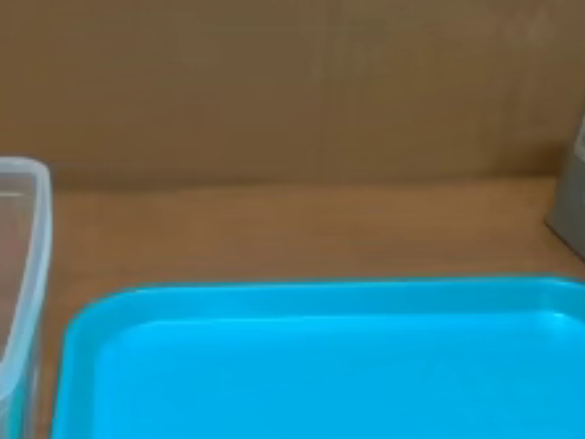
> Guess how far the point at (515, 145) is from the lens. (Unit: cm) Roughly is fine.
Around 65 centimetres
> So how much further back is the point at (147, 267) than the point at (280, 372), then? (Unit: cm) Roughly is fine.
Around 9 centimetres
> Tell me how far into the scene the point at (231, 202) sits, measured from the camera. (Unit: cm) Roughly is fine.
Around 59 centimetres
